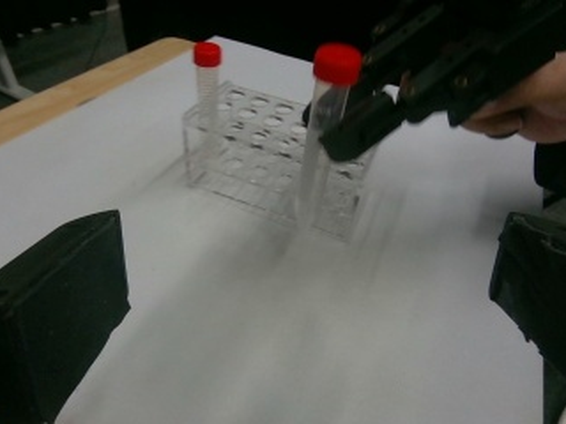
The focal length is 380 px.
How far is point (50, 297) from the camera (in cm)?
6.2
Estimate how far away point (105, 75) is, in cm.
54.3
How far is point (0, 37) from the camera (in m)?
1.891
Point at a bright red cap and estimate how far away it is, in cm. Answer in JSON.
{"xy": [336, 57], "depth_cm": 16.6}
